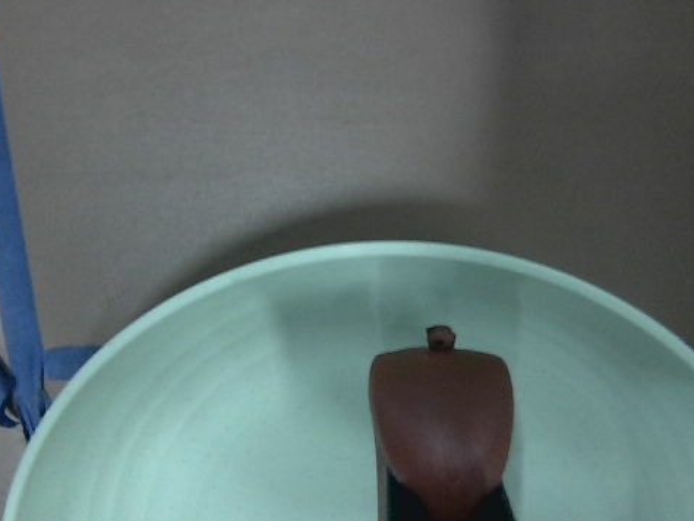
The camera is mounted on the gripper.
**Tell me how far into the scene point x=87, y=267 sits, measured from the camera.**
18.0 centimeters

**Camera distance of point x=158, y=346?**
16.2 centimeters

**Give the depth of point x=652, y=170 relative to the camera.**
16.4 centimeters

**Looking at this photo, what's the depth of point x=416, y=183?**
16.8 centimeters

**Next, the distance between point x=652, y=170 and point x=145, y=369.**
13.2 centimeters

